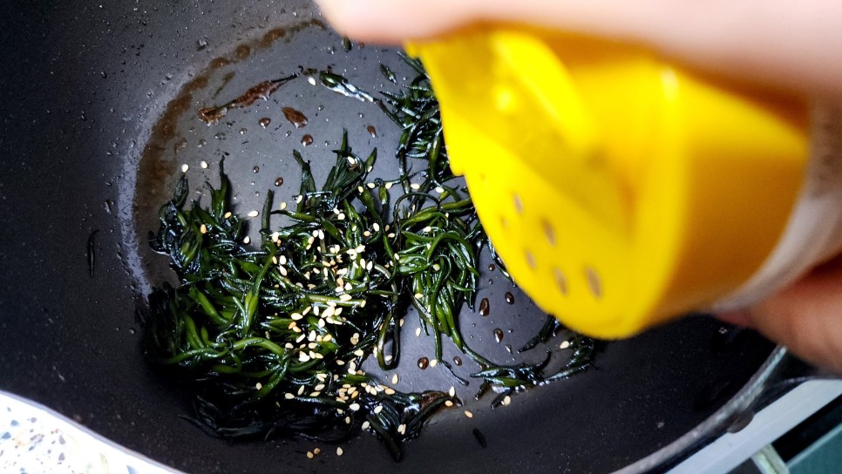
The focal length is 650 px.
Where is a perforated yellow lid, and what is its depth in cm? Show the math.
Pixel: (614, 174)
Opposite edges: (409, 49), (771, 244)
Size in the image = √((771 − 409)² + (244 − 49)²) = 411 px
Actual size ≈ 5.3 cm
Distance = focal length × actual size / size in the image = 650 × 5.3 / 411 = 8.4 cm
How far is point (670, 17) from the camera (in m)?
0.074
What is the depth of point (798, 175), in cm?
8.3
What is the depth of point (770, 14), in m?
0.074
